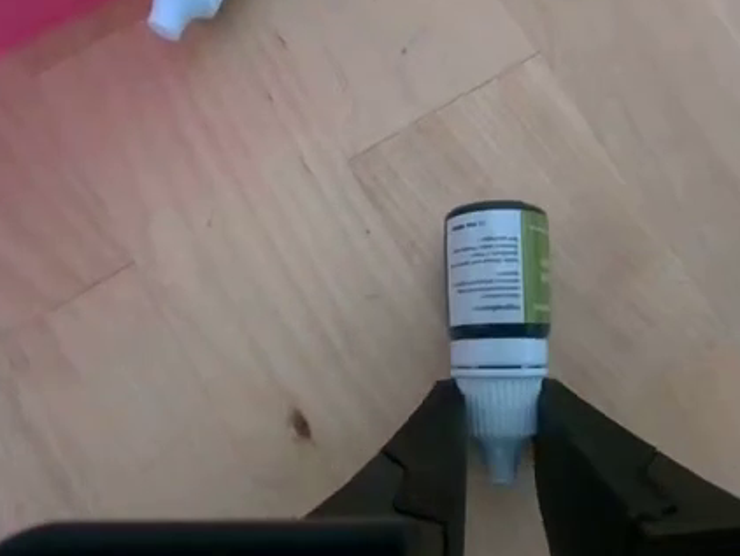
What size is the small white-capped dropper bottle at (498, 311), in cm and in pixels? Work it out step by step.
Physical size ≈ 4.9 cm
Endpoints: (495, 202), (504, 483)
Size in the image = sqrt((504 - 495)^2 + (483 - 202)^2) = 281 px
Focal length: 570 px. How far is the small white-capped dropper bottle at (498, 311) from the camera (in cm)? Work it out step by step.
Distance from the camera = focal length * physical size / size in the image = 570 * 4.9 / 281 = 9.9 cm
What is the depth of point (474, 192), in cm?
11.7
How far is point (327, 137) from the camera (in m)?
0.12
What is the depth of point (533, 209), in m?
0.10
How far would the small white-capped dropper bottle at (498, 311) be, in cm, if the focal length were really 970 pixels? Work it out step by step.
Distance from the camera = focal length * physical size / size in the image = 970 * 4.9 / 281 = 16.9 cm
